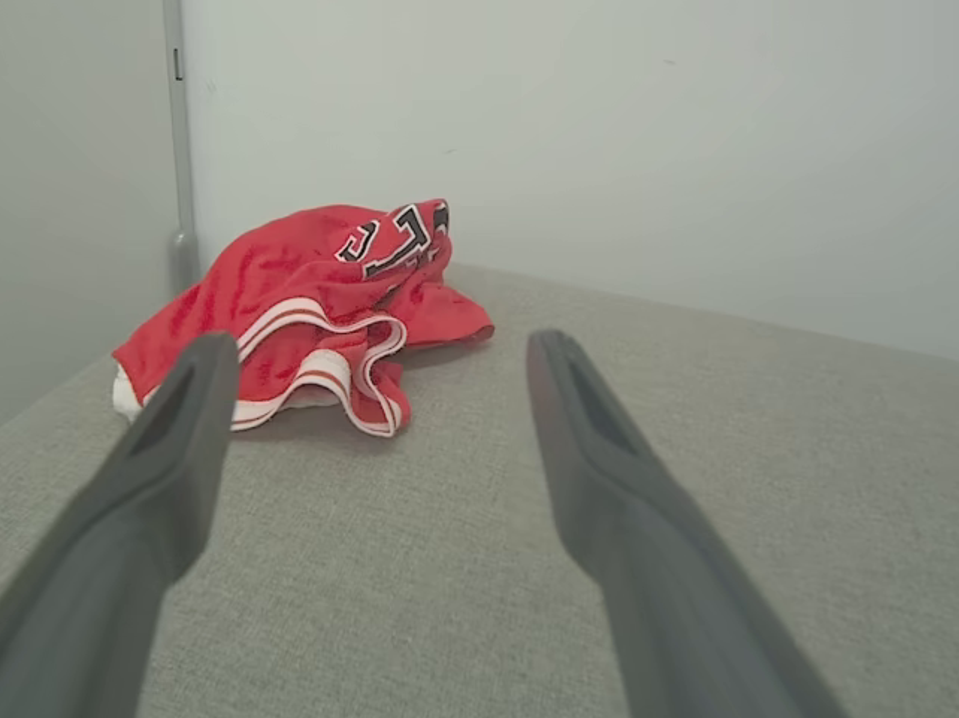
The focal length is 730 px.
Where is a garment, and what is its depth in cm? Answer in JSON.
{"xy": [329, 293], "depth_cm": 40.0}
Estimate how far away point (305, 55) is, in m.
0.802
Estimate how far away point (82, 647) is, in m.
0.064
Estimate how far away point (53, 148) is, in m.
0.709
